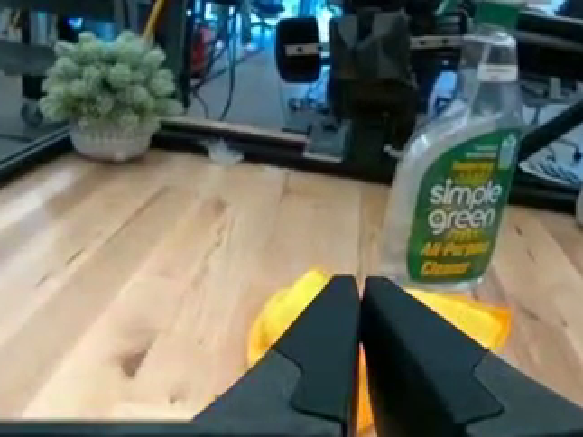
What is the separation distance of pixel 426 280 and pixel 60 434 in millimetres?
471

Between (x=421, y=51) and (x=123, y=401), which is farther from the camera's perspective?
(x=421, y=51)

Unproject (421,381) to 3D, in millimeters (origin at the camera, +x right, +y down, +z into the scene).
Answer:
(16, 19, 70)

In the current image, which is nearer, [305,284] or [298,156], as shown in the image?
[305,284]

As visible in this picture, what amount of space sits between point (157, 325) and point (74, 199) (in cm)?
23.5

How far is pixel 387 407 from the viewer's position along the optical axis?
0.286 ft

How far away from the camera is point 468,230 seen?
477mm

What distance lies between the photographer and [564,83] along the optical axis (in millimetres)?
981

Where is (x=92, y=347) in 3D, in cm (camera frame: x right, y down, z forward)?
(-12.6, 8.2, 37.9)

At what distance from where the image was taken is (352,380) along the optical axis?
6.9 cm

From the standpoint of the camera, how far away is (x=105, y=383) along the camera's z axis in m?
0.348

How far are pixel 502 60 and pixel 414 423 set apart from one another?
41.6 cm

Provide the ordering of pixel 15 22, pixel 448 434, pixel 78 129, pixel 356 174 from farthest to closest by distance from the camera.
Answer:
pixel 15 22, pixel 356 174, pixel 78 129, pixel 448 434

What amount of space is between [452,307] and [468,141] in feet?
0.437

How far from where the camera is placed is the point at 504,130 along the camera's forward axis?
1.471 feet

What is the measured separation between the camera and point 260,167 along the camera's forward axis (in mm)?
747

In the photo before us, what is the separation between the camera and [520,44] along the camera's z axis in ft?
3.208

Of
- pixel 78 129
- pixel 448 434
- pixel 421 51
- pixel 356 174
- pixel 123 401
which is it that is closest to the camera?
pixel 448 434

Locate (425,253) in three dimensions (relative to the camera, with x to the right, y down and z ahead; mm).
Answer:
(110, 29, 477)

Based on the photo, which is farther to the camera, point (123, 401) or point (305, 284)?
point (305, 284)

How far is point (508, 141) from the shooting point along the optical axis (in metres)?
0.456

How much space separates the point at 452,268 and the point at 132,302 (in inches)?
10.13

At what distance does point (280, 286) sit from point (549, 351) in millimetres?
214
